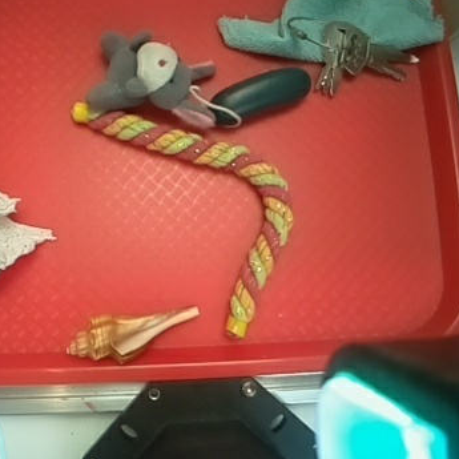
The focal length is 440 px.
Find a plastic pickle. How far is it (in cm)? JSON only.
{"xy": [260, 92], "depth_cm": 29.5}
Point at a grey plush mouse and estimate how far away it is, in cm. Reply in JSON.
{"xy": [148, 75], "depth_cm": 28.0}
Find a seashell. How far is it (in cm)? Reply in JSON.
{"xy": [131, 333], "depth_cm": 28.0}
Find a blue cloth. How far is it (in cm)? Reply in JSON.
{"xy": [346, 16], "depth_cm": 30.3}
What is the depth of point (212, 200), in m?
0.305
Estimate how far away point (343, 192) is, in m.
0.305
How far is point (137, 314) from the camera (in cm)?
29.8
